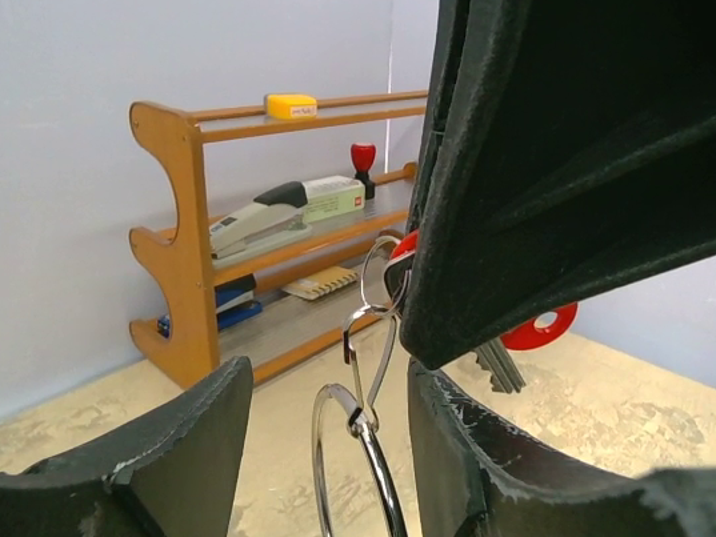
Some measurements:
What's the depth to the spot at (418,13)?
Approx. 795 millimeters.
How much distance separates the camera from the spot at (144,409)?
Approx. 554 millimeters.
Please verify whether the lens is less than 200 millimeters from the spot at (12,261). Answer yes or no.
No.
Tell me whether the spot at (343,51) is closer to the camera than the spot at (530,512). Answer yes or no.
No.
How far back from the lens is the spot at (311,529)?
Approx. 426 millimeters.
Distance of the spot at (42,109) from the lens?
Approx. 512 millimeters.
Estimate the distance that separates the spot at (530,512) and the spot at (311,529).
Approx. 428 millimeters.
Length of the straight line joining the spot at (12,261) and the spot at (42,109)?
Approx. 159 millimeters.
